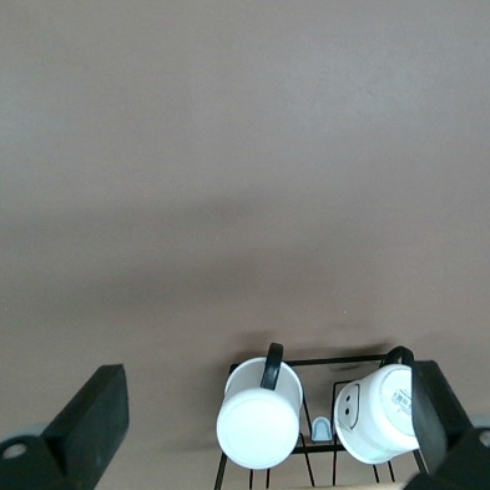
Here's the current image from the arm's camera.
How much do the fingers need to go left or right to get in line with the cup at (258, 414) (cm)? Count right as positive.
Answer: -3.2
What forward advance puts the fingertips level with the cup at (258, 414) (cm)?
Answer: 31.4
Tell me the up/down offset of the cup at (258, 414) relative to the end effector's line of sight in the wrist image. Use cm. Use signs: + is up.
Answer: -20.6
